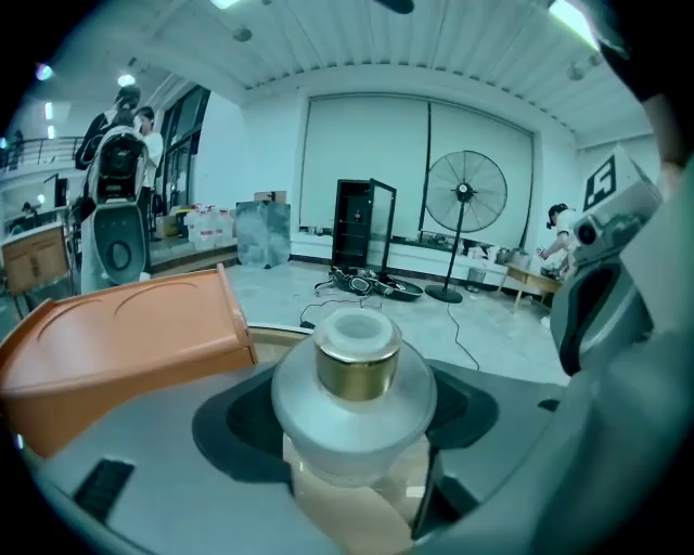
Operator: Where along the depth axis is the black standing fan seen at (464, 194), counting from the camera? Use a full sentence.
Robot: In this image, the depth of the black standing fan seen at (464, 194) is roughly 128 cm.
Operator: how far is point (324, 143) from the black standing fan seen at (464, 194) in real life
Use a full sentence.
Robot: In the real scene, the black standing fan seen at (464, 194) and point (324, 143) are separated by 202 cm, point to point.
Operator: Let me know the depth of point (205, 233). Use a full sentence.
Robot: Point (205, 233) is at a depth of 181 cm.
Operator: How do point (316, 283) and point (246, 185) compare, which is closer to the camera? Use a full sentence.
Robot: Comparing how far point (316, 283) and point (246, 185) are from the camera, the nearer is point (316, 283).
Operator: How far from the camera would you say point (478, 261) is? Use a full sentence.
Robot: The picture puts point (478, 261) at a depth of 191 cm.
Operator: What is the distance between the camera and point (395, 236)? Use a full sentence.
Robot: From where the picture was taken, point (395, 236) is about 224 cm away.
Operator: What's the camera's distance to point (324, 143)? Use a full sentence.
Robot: The estimated depth of point (324, 143) from the camera is 202 cm.
